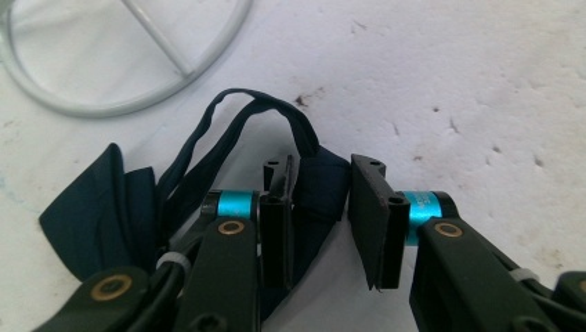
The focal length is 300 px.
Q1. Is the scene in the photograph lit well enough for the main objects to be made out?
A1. Yes, the lighting is sufficient for the main objects to be seen clearly.

Q2. Would you say the dark blue strap at (208, 159) sits under 300 millimetres away from the camera? Yes or no?
A2. Yes

Q3. Which is nearest the camera out of the spot at (307, 310) and the spot at (254, 61)?
A3. The spot at (307, 310)

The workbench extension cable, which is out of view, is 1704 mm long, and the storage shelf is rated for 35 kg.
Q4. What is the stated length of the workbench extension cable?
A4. The workbench extension cable is stated to be 1704 mm long.

Q5. If I'm looking through this camera, how far away is the spot at (538, 249)?
A5. About 101 millimetres

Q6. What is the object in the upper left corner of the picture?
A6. A white, curved wire frame with a crossbar

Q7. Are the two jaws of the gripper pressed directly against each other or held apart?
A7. The two jaws are held apart.

Q8. Estimate the camera's range to the spot at (393, 53).
A8. About 122 millimetres

